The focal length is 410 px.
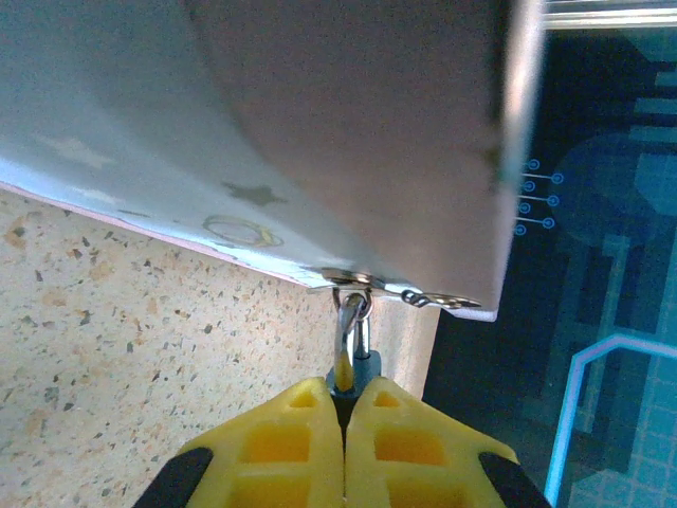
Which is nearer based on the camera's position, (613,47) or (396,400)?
(396,400)

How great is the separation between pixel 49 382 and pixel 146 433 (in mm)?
39

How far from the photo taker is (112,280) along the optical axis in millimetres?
101

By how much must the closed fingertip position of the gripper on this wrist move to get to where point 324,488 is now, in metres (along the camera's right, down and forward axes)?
(-0.003, -0.003, -0.039)

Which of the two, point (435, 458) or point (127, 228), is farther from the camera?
point (127, 228)

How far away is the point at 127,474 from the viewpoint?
4.62 inches

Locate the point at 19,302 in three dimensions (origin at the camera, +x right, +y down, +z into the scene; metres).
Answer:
(-0.064, 0.010, 0.082)

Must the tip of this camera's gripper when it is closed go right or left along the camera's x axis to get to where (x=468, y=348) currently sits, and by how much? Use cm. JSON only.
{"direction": "right", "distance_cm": 21.2}

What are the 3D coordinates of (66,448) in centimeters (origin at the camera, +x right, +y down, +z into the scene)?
(-6.5, 4.7, 9.8)

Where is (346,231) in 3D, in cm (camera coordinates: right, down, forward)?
(0.2, -0.4, 7.9)

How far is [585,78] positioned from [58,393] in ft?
2.61

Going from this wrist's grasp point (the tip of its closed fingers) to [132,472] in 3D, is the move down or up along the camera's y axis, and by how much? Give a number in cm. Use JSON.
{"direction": "down", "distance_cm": 3.0}

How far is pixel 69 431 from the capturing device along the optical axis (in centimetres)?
9.8

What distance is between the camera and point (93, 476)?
107 millimetres

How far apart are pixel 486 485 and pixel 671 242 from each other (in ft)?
2.33

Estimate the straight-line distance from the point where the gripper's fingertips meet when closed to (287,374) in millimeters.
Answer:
111

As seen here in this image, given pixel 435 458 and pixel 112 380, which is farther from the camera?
pixel 112 380

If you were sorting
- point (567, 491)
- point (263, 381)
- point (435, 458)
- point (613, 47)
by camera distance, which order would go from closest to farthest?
1. point (435, 458)
2. point (263, 381)
3. point (567, 491)
4. point (613, 47)

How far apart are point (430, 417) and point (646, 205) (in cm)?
70.2

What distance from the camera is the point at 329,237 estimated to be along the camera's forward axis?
0.08 metres

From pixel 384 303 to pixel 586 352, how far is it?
45.2cm

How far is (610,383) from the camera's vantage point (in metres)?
0.60

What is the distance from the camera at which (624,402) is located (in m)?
0.59

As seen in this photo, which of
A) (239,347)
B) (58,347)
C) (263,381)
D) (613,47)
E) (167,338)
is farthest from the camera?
(613,47)

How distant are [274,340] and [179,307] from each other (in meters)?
0.06

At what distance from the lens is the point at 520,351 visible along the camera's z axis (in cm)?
64.8

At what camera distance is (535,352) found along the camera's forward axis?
641mm
